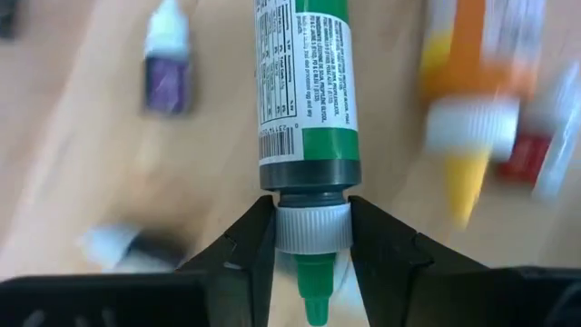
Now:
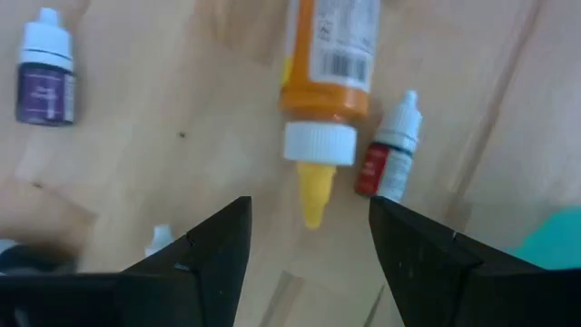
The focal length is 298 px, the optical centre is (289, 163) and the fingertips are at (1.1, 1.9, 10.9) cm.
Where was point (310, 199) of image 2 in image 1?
[459, 188]
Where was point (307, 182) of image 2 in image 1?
[456, 170]
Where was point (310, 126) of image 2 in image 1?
[467, 110]
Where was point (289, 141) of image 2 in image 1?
[436, 126]
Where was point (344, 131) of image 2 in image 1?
[504, 113]
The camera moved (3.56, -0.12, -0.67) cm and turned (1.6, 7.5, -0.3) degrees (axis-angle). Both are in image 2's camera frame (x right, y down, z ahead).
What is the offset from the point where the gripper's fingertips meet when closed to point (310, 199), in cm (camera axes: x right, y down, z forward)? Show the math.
In image 1: (459, 188)
Lens distortion: small
With the camera's turn undone = (459, 188) rotated by (-1.6, -7.5, 0.3) degrees = (411, 195)
Parallax in x = 411 - 310 = 101 px
Pixels from centre = 411 - 289 = 122 px
Depth = (focal length × move right - pixels from centre × move ahead) / parallax = (298 × 3.56 - 122 × (-0.67)) / 101 = (1060.88 - (-81.74)) / 101 = 1142.62 / 101 = 11.3 cm
Right of the camera = (x - centre x) × depth / focal length = (310 - 289) × 11.3 / 298 = 0.8 cm
Down from the camera = (y - centre y) × depth / focal length = (199 - 163) × 11.3 / 298 = 1.4 cm
From the fingertips = (right, down, depth) - fingertips = (0.8, 1.4, 11.3) - (1.1, 1.9, 10.9) = (-0.3, -0.5, 0.4) cm
Between the fingers? maybe
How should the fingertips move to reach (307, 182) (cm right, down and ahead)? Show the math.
In image 1: (456, 170)
Lens distortion: small
With the camera's turn undone = (456, 170) rotated by (-1.6, -7.5, 0.3) degrees = (408, 178)
Parallax in x = 408 - 307 = 101 px
Pixels from centre = 408 - 289 = 119 px
Depth = (focal length × move right - pixels from centre × move ahead) / parallax = (298 × 3.56 - 119 × (-0.67)) / 101 = (1060.88 - (-79.73)) / 101 = 1140.61 / 101 = 11.3 cm
Right of the camera = (x - centre x) × depth / focal length = (307 - 289) × 11.3 / 298 = 0.7 cm
Down from the camera = (y - centre y) × depth / focal length = (182 - 163) × 11.3 / 298 = 0.7 cm
From the fingertips = (right, down, depth) - fingertips = (0.7, 0.7, 11.3) - (1.1, 1.9, 10.9) = (-0.4, -1.2, 0.4) cm
Between the fingers? maybe
